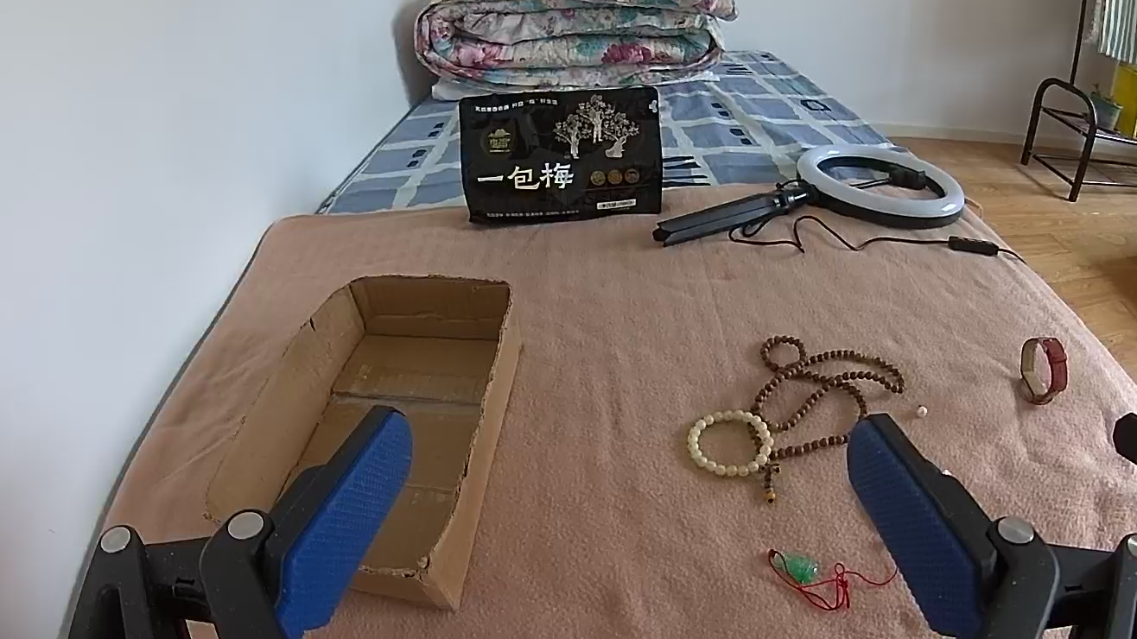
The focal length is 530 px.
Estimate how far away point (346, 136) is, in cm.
85.4
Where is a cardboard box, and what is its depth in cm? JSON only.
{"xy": [432, 347], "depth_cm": 44.1}
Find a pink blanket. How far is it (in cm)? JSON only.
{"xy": [624, 616], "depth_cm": 25.3}
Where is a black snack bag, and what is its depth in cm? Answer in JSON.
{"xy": [537, 156], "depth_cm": 60.4}
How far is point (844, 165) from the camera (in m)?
0.79
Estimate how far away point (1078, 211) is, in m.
1.32
